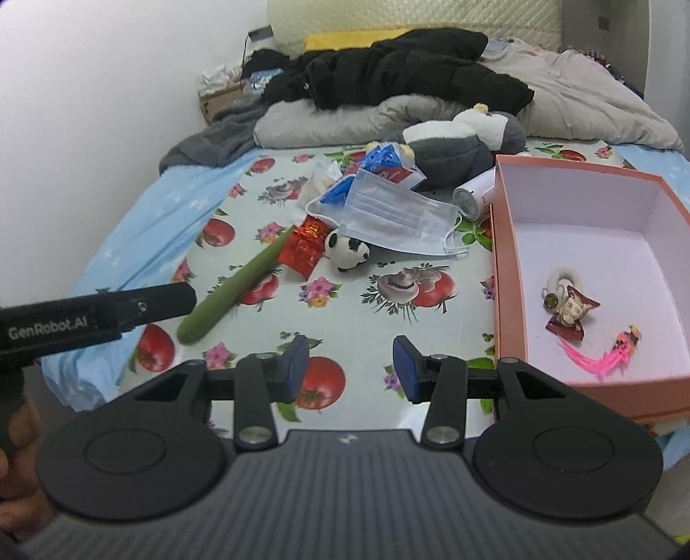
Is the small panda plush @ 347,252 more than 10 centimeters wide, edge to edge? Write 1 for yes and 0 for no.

0

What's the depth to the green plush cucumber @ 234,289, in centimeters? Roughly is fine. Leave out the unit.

46

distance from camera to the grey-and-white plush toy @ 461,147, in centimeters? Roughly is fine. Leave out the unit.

49

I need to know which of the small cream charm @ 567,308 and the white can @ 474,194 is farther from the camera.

white can

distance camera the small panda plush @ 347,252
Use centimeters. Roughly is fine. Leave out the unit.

44

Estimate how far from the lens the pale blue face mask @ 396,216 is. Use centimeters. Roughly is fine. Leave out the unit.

46

